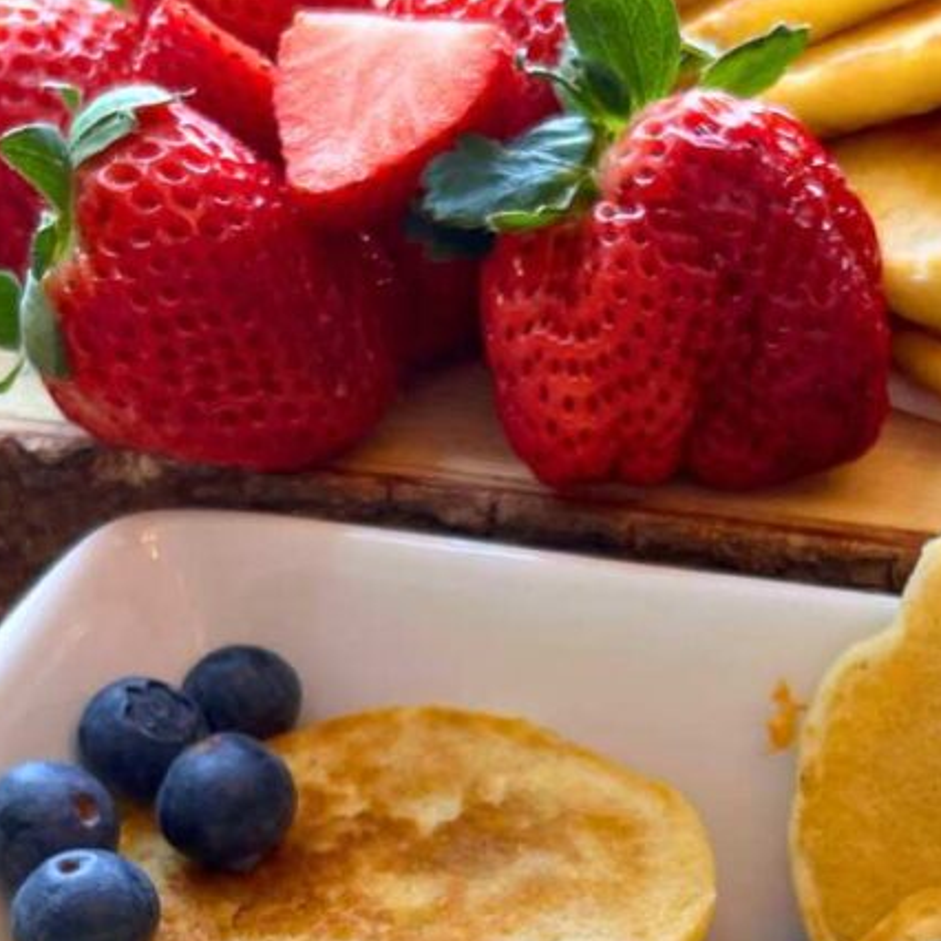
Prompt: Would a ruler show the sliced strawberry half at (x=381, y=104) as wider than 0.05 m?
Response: no

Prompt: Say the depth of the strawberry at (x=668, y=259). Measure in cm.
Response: approx. 36.1 cm

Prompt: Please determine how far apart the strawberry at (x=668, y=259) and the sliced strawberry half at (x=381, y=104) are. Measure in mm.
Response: approx. 38 mm

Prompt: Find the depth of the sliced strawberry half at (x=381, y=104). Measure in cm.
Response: approx. 37.3 cm

